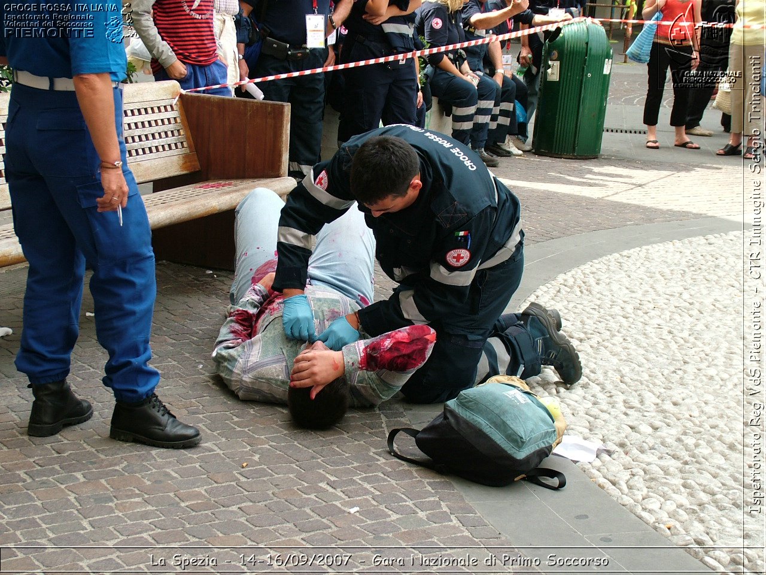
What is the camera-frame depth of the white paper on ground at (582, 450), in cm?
320.7
